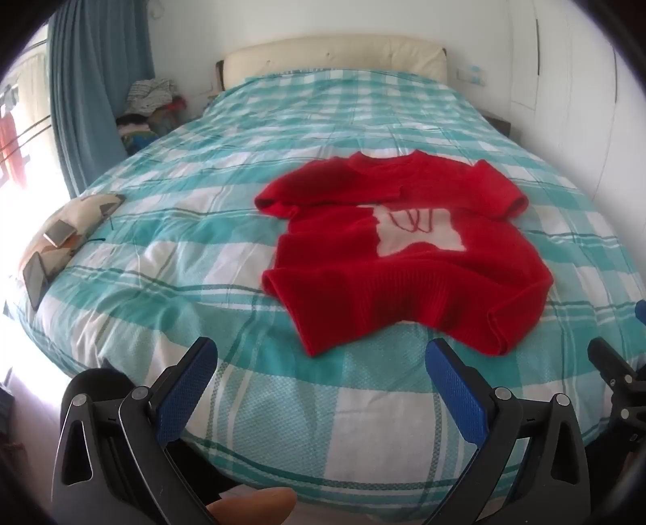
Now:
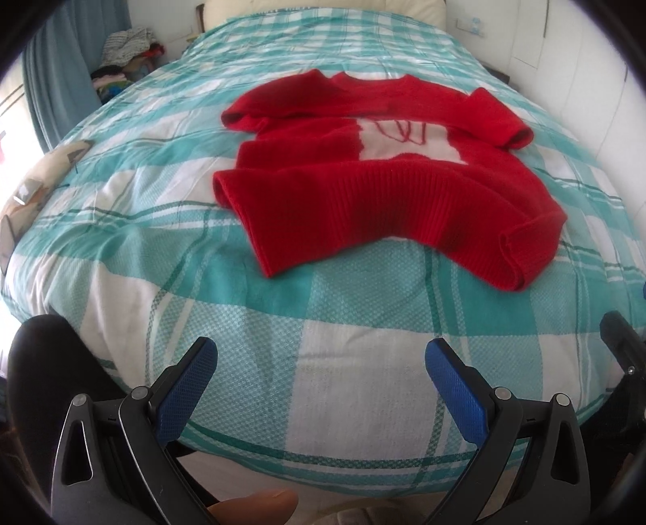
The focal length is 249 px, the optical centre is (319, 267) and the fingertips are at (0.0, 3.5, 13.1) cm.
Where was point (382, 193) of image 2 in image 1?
[395, 290]
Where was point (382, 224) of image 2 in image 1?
[396, 312]
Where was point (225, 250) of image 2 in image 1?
[273, 333]
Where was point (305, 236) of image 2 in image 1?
[338, 325]
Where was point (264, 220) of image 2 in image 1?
[306, 314]
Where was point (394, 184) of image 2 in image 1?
[405, 281]
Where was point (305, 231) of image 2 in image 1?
[338, 322]
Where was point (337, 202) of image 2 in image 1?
[361, 298]
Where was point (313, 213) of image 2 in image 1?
[343, 307]
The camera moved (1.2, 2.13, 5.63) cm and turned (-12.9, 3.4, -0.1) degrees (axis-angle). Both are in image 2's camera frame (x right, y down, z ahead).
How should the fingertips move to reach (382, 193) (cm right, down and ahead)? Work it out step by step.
Same point in image 1: (395, 290)
Lens distortion: too large to triangulate
Depth by eye ≈ 15.8 cm
Right of the camera ≈ 4.2 cm
Down from the camera ≈ -4.9 cm
Offset = (right, down, depth) − fingertips = (4.2, -4.9, 15.8) − (0.0, 3.5, 13.1) = (4.2, -8.4, 2.7) cm
Between the fingers? no
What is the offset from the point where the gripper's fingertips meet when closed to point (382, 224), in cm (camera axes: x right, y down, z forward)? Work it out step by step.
Same point in image 1: (396, 312)
Lens distortion: too large to triangulate
Depth by eye ≈ 16.5 cm
Right of the camera = (x − centre x) × depth / focal length = (382 − 319) × 16.5 / 249 = 4.2 cm
Down from the camera = (y − centre y) × depth / focal length = (224 − 267) × 16.5 / 249 = -2.8 cm
Offset = (right, down, depth) − fingertips = (4.2, -2.8, 16.5) − (0.0, 3.5, 13.1) = (4.2, -6.3, 3.4) cm
Between the fingers? no
